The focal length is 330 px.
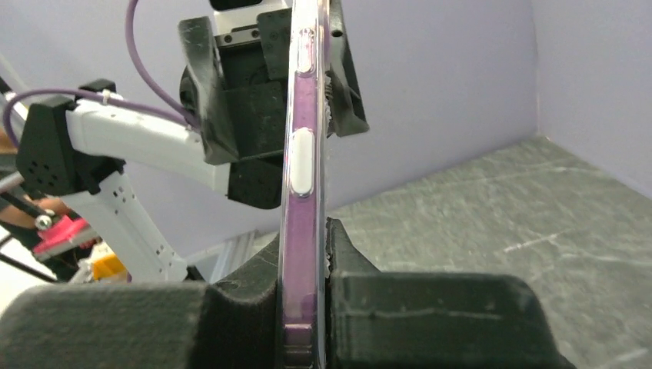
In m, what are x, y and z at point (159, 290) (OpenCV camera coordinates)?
(-0.018, 0.011, 0.034)

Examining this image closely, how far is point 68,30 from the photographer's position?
61.7 cm

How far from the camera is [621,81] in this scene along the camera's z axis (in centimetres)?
49.1

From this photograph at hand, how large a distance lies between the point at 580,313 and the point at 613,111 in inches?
13.05

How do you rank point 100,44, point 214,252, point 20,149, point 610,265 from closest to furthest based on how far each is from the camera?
point 20,149 < point 610,265 < point 100,44 < point 214,252

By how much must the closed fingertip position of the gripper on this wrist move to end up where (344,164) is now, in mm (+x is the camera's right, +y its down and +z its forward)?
(33, -60, 610)

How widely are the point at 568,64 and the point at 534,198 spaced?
0.25 meters

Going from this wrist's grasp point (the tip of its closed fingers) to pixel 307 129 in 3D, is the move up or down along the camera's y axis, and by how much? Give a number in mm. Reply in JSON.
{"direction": "up", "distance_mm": 33}

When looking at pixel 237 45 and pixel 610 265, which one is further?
pixel 610 265

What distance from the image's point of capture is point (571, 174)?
0.59m

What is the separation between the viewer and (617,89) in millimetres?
504

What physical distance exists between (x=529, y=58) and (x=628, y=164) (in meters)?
0.28

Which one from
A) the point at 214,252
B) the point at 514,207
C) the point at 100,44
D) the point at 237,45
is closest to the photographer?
the point at 237,45

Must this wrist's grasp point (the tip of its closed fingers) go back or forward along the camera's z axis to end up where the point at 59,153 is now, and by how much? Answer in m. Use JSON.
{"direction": "forward", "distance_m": 0.202}

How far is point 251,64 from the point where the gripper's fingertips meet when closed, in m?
0.15

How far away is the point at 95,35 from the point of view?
622 mm

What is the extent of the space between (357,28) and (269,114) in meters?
0.47

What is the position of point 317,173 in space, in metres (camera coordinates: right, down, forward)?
(-0.004, -0.003, 0.088)

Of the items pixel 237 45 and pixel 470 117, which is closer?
pixel 237 45

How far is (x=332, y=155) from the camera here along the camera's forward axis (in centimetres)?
74.8

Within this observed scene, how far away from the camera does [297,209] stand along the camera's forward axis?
8.3 cm

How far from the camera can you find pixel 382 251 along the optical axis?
2.017 feet

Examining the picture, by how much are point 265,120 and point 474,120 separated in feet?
2.04

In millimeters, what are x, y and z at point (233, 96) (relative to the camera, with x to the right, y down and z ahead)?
(-68, -60, 230)

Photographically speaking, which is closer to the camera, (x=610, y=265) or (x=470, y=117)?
(x=610, y=265)

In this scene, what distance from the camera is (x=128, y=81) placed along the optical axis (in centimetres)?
66.3

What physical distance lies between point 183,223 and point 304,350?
0.84m
